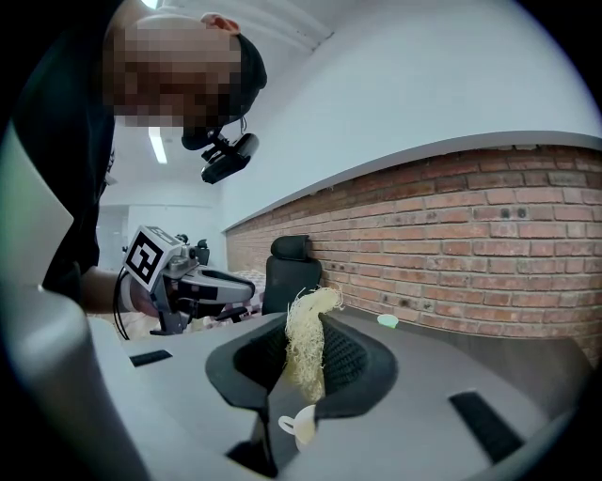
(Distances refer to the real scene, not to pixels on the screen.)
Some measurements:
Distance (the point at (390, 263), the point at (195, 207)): 432.3 cm.
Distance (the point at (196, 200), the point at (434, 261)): 455.5 cm.
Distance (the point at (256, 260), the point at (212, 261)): 238.0 cm.
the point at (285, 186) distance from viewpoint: 104.9 cm.
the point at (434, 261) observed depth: 47.7 cm.
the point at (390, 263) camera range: 62.5 cm.
